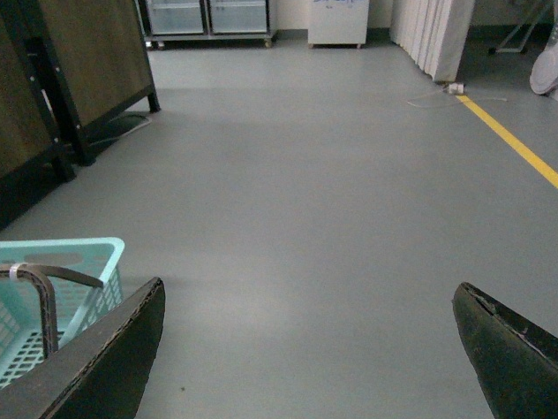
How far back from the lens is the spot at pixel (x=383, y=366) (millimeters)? 641
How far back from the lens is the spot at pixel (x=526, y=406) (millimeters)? 74
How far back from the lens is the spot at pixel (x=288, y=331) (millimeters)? 714
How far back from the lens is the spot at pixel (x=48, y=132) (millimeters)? 1145
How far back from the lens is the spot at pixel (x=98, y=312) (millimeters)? 548
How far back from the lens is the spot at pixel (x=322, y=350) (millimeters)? 673
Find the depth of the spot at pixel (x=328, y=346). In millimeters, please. 680
